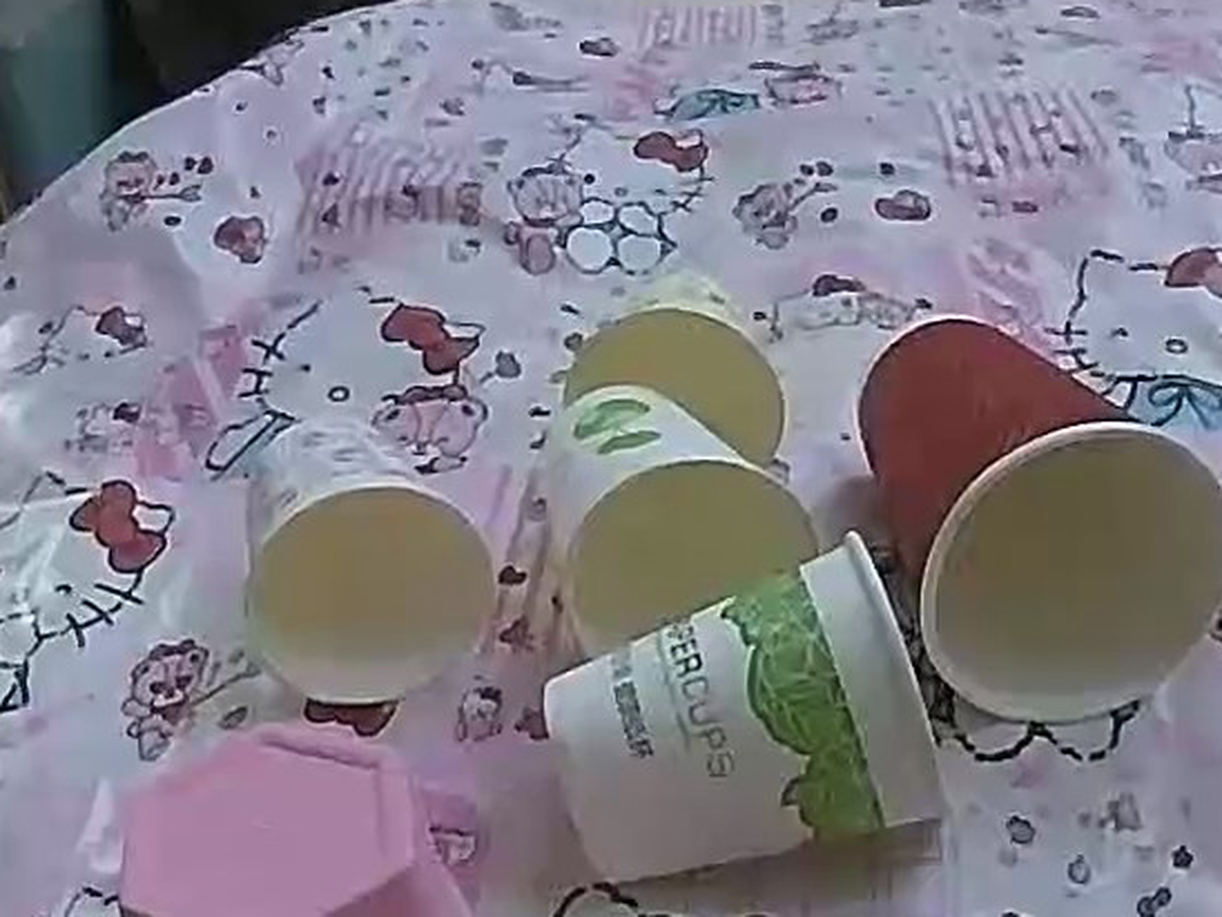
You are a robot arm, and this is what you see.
- To tow the red cup seen at column 1069, row 538 closer to the centre of the photo, which side of it should the rope be tied to, left or right?
= left
- With a dark bar growing down from the image's top, would the red cup seen at column 1069, row 538 stay uncovered longer than the leaf-print cup seen at column 772, row 719?
= no
- In a frame centered on the red cup seen at column 1069, row 538 with image x pointing right, is the x coordinate of the leaf-print cup seen at column 772, row 719 positive or negative?
= negative
